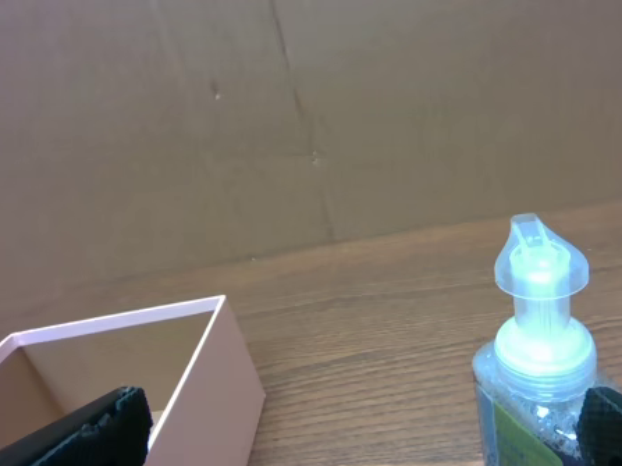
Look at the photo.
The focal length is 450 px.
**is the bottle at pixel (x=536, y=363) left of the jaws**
no

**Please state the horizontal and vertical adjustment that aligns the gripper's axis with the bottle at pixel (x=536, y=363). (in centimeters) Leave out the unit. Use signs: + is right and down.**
[7.7, 5.5]

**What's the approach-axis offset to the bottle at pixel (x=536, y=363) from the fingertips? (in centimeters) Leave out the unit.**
8.6

